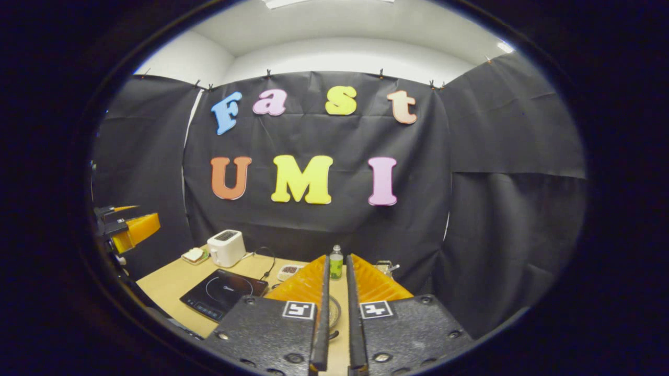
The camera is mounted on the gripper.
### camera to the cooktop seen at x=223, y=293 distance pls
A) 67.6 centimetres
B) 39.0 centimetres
B)

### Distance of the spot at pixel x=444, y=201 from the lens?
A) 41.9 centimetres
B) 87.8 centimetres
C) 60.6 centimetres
B)

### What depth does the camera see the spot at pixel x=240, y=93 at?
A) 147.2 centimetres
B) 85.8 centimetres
B)

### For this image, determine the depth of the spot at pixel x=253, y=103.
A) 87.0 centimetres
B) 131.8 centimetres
A)

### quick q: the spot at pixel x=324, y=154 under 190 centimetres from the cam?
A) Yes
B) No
A)

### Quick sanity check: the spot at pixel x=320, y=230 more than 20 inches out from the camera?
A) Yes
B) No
A)

